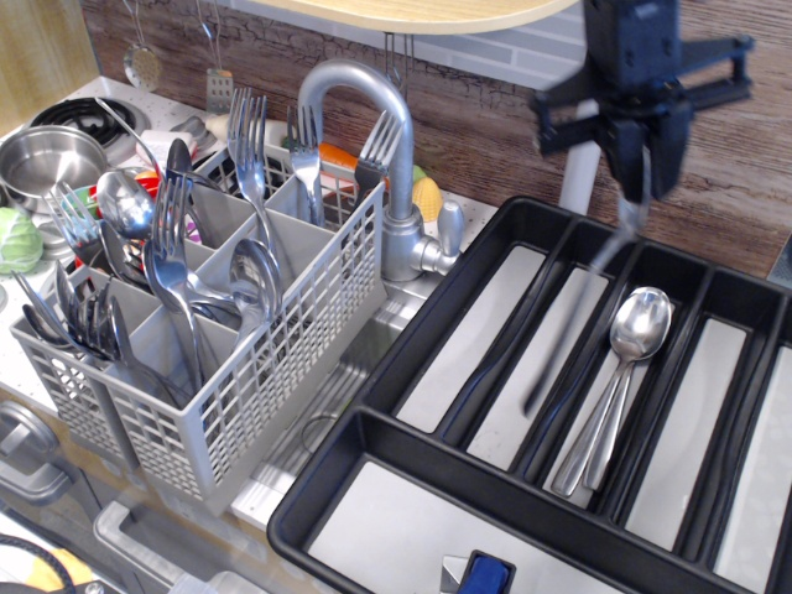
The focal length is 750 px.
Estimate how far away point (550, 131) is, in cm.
35.5
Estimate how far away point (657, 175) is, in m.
0.38
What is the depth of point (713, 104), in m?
0.35
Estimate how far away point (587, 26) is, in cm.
35.8
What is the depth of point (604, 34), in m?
0.33
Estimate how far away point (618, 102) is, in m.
0.35
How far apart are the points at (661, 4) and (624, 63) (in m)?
0.03
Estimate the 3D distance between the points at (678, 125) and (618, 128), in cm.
2.9
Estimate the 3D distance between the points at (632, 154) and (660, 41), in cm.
5.3
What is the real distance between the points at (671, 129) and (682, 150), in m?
0.01
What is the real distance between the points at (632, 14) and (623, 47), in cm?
1.4
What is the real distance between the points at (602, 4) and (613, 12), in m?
0.01
